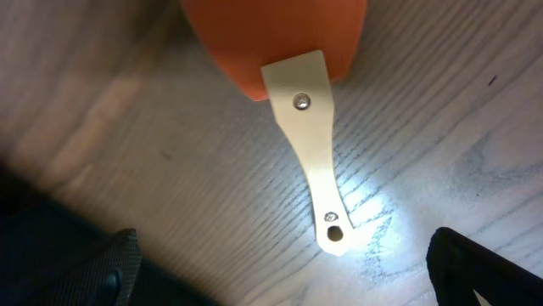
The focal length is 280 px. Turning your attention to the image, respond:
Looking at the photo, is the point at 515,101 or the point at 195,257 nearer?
the point at 515,101

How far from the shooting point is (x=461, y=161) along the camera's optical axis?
0.171 metres

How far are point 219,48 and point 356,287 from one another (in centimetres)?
19.4

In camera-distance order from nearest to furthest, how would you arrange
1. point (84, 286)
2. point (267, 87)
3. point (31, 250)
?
point (84, 286) < point (267, 87) < point (31, 250)

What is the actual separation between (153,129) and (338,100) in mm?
122

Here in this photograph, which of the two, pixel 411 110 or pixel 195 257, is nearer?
pixel 411 110

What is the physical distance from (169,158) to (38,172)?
0.105 metres

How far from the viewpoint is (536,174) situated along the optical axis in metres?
0.169

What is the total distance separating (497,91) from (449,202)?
73mm

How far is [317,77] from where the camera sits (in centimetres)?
14.9

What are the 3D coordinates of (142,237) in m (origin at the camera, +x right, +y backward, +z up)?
(-0.097, -0.212, -0.066)

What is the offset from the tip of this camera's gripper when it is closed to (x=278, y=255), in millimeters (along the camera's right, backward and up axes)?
(7, -110, -42)

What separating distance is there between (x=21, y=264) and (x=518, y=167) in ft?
1.017

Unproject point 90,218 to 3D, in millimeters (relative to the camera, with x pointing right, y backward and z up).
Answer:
(-138, -211, -52)

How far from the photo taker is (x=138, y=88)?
0.579ft

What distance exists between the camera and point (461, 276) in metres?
0.077

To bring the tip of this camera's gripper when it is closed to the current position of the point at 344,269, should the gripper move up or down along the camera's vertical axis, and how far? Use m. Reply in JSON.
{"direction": "down", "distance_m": 0.053}

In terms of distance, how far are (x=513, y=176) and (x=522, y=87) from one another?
55 mm

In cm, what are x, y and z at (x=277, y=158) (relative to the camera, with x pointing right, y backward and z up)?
(0.6, -18.2, -0.4)

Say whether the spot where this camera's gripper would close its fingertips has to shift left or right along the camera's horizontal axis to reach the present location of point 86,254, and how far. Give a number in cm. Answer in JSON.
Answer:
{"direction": "left", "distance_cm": 4.7}

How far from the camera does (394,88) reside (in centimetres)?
16.2

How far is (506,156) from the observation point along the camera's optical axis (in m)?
0.168

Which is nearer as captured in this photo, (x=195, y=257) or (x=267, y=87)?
(x=267, y=87)

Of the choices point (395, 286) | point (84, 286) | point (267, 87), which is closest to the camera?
point (84, 286)

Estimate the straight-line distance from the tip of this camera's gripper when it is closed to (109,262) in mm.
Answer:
48

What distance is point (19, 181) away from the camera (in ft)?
0.679

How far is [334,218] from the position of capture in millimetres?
176
